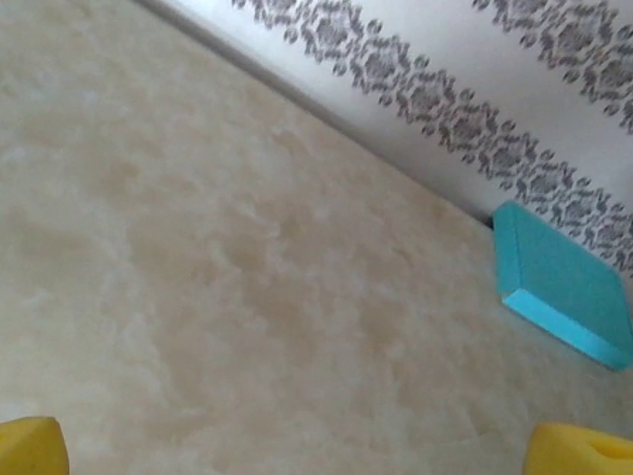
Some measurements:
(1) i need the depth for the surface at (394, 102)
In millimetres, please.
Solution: 593 millimetres.
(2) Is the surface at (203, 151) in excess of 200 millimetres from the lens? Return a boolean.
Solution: True
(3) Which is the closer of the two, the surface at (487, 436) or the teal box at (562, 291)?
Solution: The surface at (487, 436).
